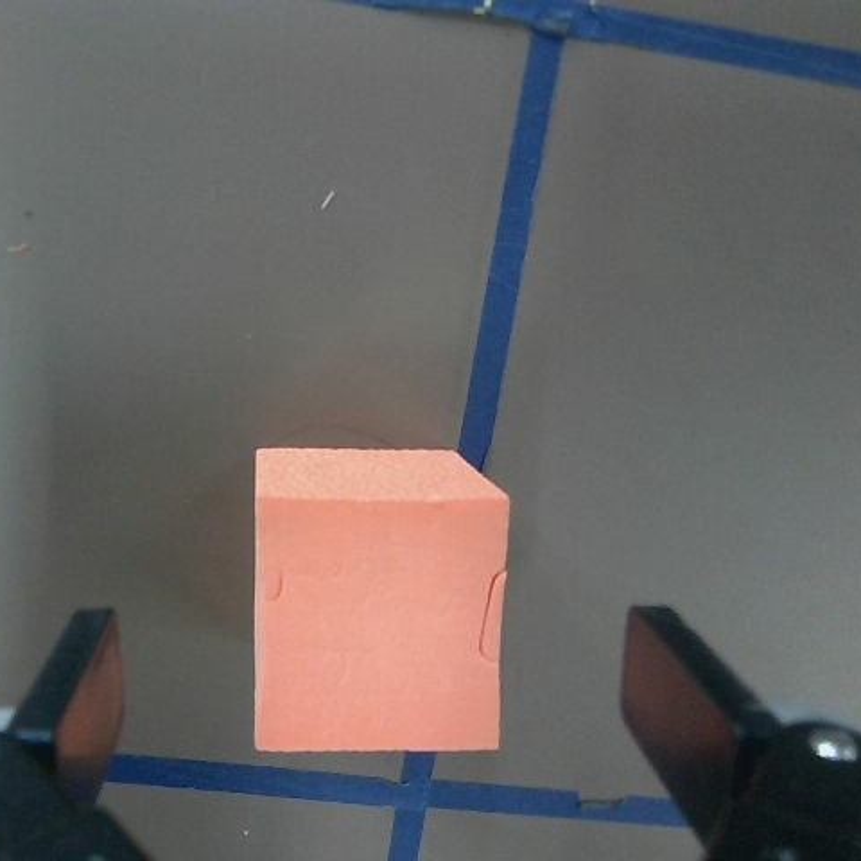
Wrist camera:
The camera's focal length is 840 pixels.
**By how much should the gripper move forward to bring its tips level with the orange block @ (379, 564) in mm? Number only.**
37

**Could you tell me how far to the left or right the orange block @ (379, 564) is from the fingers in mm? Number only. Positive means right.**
4

